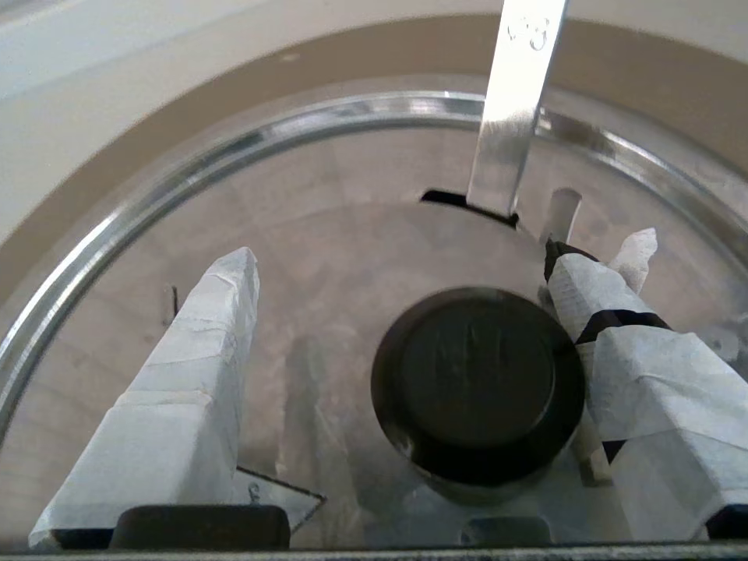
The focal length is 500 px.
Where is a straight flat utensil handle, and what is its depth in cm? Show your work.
Pixel: (517, 102)
Endpoints: (485, 98), (540, 108)
Size in the image = sqrt((540 - 485)^2 + (108 - 98)^2) = 56 px
Actual size ≈ 1.5 cm
Distance from the camera = focal length * actual size / size in the image = 500 * 1.5 / 56 = 13.4 cm
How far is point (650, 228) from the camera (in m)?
0.143
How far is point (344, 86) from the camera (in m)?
0.189
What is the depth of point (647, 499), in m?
0.079
